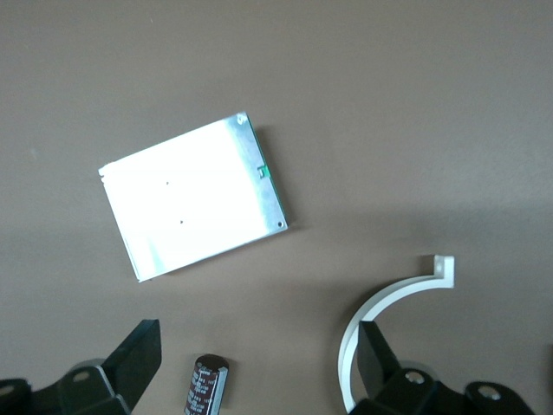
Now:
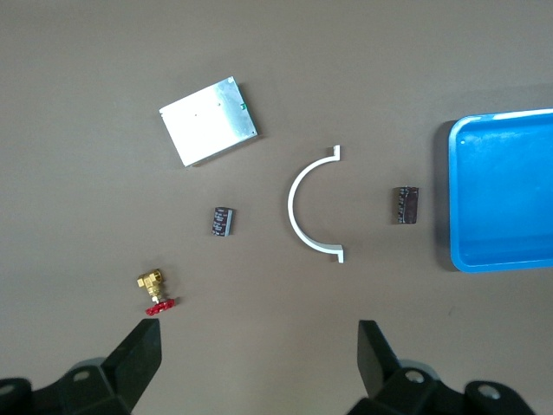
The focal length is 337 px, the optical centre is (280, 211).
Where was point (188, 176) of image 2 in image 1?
[150, 291]
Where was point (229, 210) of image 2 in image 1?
[221, 367]
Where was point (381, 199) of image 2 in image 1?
[530, 364]
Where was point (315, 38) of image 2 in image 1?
[407, 50]
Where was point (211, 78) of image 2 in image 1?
[206, 114]
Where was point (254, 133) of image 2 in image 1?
[282, 226]
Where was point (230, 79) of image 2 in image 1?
[242, 117]
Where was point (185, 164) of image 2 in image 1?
[138, 276]
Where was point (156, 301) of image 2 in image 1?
out of view
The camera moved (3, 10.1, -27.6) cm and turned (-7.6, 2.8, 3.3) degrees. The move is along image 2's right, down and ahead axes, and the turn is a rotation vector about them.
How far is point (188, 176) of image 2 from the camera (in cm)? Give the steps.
In image 1: (150, 291)
Lens distortion: small
With the camera's turn undone = (150, 291) rotated by (7.6, -2.8, -3.3) degrees = (138, 254)
Disparity in y = 254 − 176 = 78 px
Pixels from centre = 254 − 211 = 43 px
Depth = (focal length × move down − pixels from centre × move ahead) ÷ disparity = (337 × 10.1 − 43 × (-27.6)) ÷ 78 = (3403.7 − (-1186.8)) ÷ 78 = 4590.5 ÷ 78 = 58.9 cm
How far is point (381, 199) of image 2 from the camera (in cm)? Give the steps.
In image 1: (530, 364)
Lens distortion: small
With the camera's turn undone = (530, 364) rotated by (7.6, -2.8, -3.3) degrees = (501, 296)
Disparity in x = 501 − 381 = 120 px
Pixels from centre = 501 − 280 = 221 px
Depth = (focal length × move right − pixels from centre × move ahead) ÷ disparity = (337 × 3 − 221 × (-27.6)) ÷ 120 = (1011 − (-6099.6)) ÷ 120 = 7110.6 ÷ 120 = 59.3 cm
